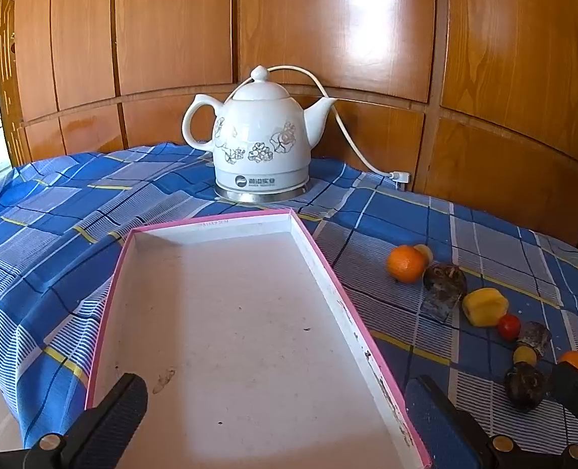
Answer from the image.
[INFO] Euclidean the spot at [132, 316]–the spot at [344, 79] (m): 0.503
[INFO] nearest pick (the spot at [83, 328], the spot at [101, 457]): spot at [101, 457]
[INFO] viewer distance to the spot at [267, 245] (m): 0.339
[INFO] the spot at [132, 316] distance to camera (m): 0.238
